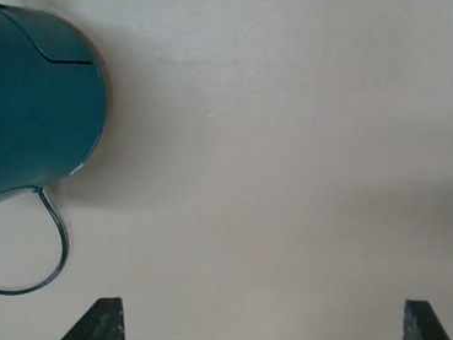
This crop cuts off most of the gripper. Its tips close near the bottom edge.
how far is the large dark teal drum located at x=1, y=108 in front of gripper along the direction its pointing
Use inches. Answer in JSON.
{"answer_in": 10.3}
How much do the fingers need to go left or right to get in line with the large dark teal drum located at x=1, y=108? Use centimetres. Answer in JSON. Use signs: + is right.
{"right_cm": -24.9}
